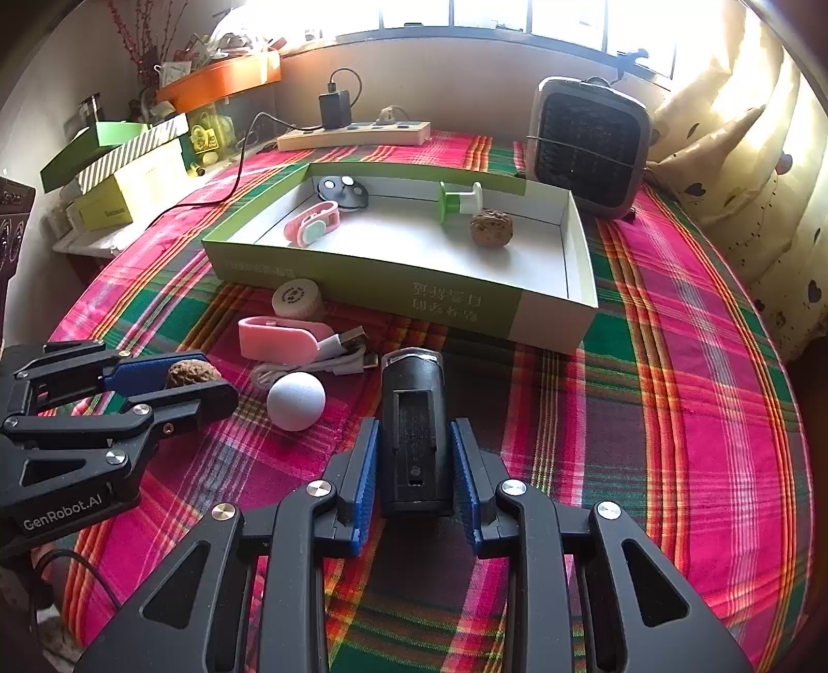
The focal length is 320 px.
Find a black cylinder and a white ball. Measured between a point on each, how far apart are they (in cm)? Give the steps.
Black cylinder: at (414, 430), depth ≈ 10.8 cm
White ball: at (296, 394), depth ≈ 12.0 cm
Difference across the image ≈ 4.8 cm
Depth difference = 12.0 − 10.8 = 1.2 cm
Distance = √(difference across the image² + depth difference²) = √(4.8² + 1.2²) = 4.9 cm
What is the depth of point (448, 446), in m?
0.107
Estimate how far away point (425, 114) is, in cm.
48.8
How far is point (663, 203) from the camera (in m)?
0.331
